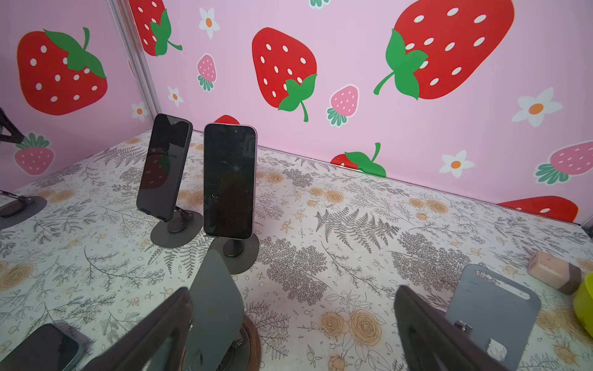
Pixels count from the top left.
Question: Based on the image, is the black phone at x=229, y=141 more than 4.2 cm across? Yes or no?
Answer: yes

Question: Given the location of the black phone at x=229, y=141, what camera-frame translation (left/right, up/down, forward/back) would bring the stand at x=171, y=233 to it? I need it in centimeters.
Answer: right: 12.9 cm, up: 13.6 cm, back: 9.0 cm

